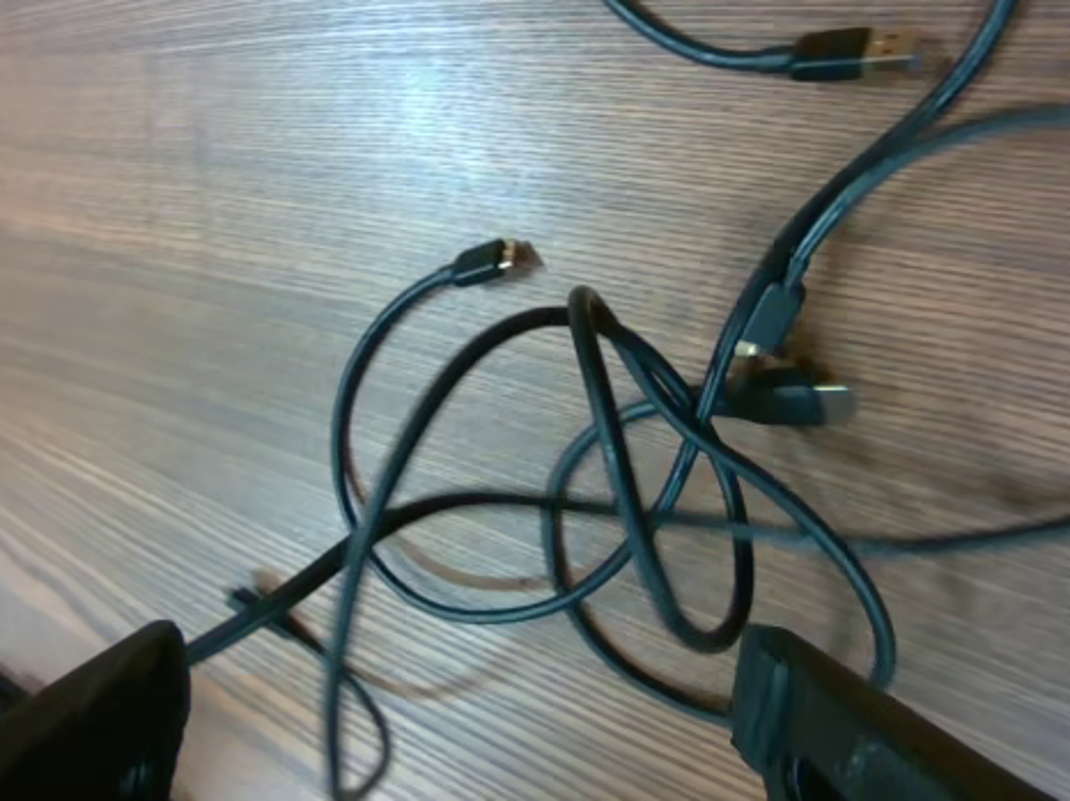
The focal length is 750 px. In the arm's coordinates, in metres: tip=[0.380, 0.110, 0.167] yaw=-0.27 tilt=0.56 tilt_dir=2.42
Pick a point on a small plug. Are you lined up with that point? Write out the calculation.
Small plug: at (843, 53)
Spot straight below the gripper: (731, 408)
Gap right in the picture ≈ 0.023 m
Gap up in the picture ≈ 0.106 m
Picture right, in the arm's axes = (cos(yaw), sin(yaw)) = (cos(-0.27), sin(-0.27)) = (0.964, -0.267)
Picture up, in the arm's axes = (-sin(yaw), cos(yaw)) = (0.267, 0.964)
Move = gap right · picture right + gap up · picture up = 0.023 · (0.964, -0.267) + 0.106 · (0.267, 0.964) = (0.050, 0.096) m
Target = tip + move = (0.380, 0.110) + (0.050, 0.096) = (0.430, 0.206) m
Distance to move = √(0.050² + 0.096²) = 0.108 m
Lined up (within 0.02 m)? 0.108 ≥ 0.02, so no
